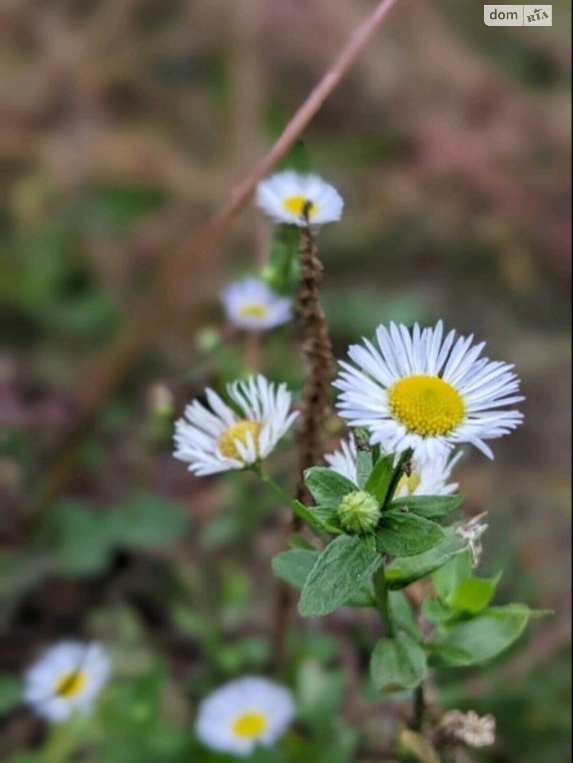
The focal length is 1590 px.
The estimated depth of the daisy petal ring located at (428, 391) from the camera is 6.5 inches.
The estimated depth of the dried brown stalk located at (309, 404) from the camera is 8.1 inches.
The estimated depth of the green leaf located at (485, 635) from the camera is 7.6 inches.
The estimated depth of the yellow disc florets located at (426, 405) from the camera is 6.4 inches.
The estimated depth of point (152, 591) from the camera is 11.3 inches.
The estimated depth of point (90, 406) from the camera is 11.6 inches.
